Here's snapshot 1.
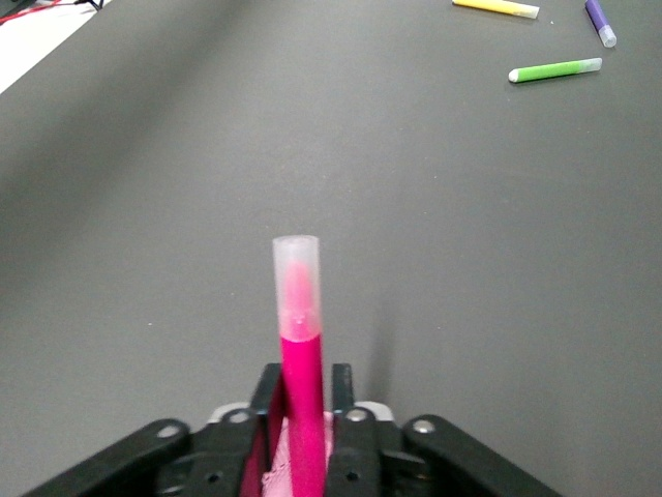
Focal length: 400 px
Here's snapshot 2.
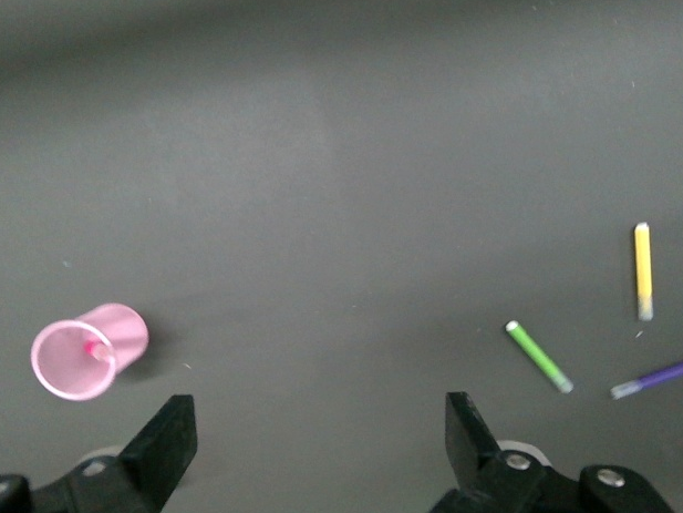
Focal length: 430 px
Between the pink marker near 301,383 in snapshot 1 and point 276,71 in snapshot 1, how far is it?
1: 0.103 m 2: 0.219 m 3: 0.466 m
3: 0.466 m
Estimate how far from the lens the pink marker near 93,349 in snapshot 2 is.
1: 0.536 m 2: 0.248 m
1: 0.536 m
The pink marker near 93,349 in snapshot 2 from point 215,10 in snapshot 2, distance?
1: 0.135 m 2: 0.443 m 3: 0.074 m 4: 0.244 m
2: 0.443 m
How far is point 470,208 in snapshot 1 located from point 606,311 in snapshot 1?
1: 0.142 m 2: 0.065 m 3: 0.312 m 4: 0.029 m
1: 0.142 m
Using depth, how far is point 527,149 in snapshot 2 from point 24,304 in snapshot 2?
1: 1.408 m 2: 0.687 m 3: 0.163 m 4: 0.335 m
2: 0.687 m
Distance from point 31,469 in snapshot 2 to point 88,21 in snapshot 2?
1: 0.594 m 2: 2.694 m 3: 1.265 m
1: 0.594 m
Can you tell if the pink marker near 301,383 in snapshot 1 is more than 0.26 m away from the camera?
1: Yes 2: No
2: No
